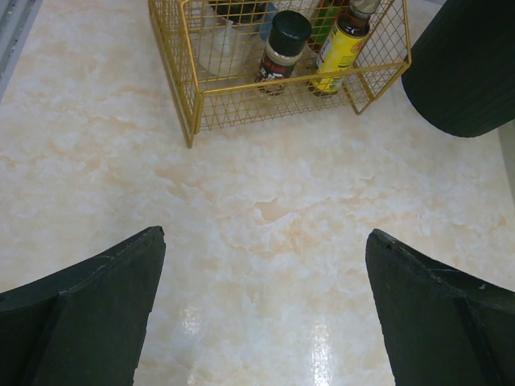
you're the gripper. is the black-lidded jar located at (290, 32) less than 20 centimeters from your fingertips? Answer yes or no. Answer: No
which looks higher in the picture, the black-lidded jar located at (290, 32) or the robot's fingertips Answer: The black-lidded jar located at (290, 32)
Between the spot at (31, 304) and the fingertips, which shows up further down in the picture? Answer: The spot at (31, 304)
